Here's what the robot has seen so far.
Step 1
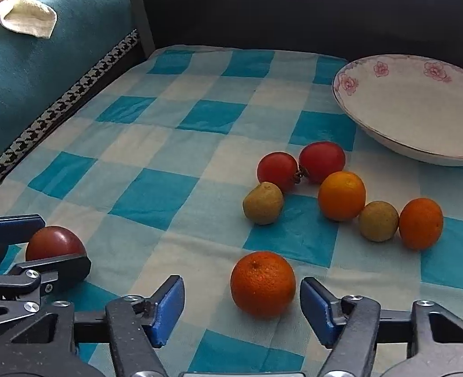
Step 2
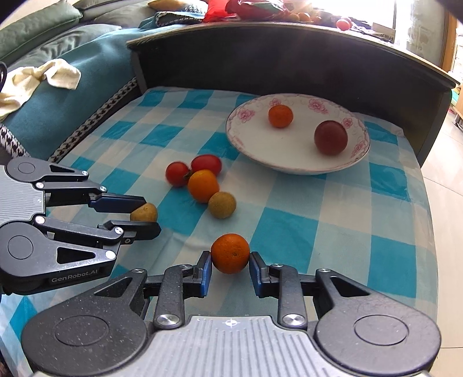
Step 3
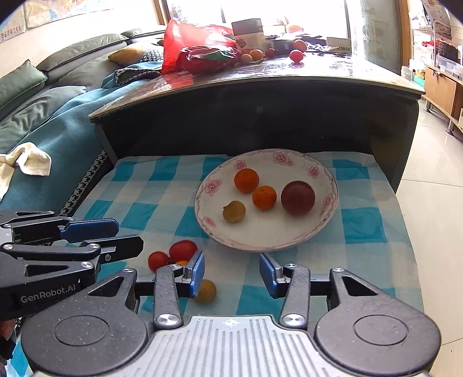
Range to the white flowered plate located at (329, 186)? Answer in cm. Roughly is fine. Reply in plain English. Measured from the camera, the white flowered plate located at (329, 186) is 25cm away.
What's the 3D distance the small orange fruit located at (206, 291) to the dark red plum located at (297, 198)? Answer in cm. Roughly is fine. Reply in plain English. distance from the small orange fruit located at (206, 291) to the dark red plum located at (297, 198) is roughly 14cm
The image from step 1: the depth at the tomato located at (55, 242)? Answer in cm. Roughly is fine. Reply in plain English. The camera sees the tomato located at (55, 242) at a depth of 18cm.
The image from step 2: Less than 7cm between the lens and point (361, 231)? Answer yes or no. no
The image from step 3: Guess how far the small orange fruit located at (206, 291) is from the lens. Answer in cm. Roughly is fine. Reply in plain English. The image puts the small orange fruit located at (206, 291) at a depth of 20cm.
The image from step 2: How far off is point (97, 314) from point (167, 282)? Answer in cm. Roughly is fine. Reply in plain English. Measured in 3D, the distance from point (167, 282) to point (97, 314) is 3cm.
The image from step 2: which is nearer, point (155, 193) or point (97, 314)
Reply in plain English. Out of point (155, 193) and point (97, 314), closest to the camera is point (97, 314).
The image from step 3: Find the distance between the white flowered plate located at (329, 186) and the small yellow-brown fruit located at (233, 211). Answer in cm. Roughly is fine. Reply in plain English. Measured in 3D, the distance from the white flowered plate located at (329, 186) to the small yellow-brown fruit located at (233, 211) is 12cm.
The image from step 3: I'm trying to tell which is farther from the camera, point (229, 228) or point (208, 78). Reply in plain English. Comparing how far point (229, 228) and point (208, 78) are from the camera, the farther is point (208, 78).
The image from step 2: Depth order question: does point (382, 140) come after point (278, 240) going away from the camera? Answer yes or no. yes
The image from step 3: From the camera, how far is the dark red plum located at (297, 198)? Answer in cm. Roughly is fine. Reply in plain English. Seen from the camera, the dark red plum located at (297, 198) lies at a depth of 24cm.
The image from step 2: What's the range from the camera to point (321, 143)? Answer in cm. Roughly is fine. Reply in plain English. Point (321, 143) sits 23cm from the camera.
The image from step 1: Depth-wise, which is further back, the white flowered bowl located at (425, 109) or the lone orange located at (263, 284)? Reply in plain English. When the white flowered bowl located at (425, 109) and the lone orange located at (263, 284) are compared by camera distance, the farther is the white flowered bowl.
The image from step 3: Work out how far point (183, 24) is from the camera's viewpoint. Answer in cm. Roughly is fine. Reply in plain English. Looking through the camera, point (183, 24) is about 49cm away.
